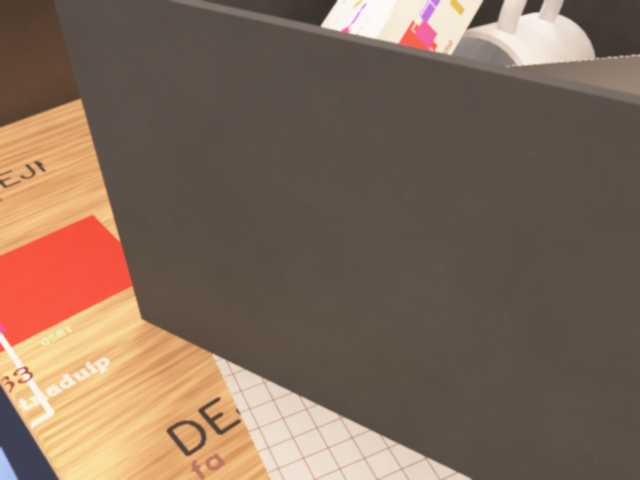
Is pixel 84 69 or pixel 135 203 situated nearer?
pixel 84 69

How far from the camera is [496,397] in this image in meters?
0.328

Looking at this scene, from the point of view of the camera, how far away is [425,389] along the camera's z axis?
1.155 feet

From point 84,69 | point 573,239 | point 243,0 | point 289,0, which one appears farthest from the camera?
point 289,0

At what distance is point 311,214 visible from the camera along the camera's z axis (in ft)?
1.072

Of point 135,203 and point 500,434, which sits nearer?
point 500,434

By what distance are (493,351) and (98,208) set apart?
14.26 inches

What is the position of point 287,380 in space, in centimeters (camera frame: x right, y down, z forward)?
(-1.8, 7.9, 41.6)

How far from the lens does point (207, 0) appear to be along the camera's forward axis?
42.2 cm

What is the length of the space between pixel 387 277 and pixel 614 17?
25.7 cm

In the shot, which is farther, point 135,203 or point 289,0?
point 289,0

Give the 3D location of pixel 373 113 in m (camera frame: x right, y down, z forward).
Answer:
(0.020, -0.047, 0.276)

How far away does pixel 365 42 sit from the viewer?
0.262 m

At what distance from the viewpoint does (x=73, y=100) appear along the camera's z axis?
709 millimetres

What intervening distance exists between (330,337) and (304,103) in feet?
0.426

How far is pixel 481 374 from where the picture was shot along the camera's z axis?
32.4 centimetres

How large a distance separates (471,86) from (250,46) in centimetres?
9.3

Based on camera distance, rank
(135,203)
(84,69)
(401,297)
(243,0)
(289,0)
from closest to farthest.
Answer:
(401,297) → (84,69) → (135,203) → (243,0) → (289,0)

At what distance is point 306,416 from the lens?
1.336 feet

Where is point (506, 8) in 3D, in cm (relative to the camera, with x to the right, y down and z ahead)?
(9.2, -11.5, 36.6)

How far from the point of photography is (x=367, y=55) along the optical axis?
10.36 inches

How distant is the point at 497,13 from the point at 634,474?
31.5cm

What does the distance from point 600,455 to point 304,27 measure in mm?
214
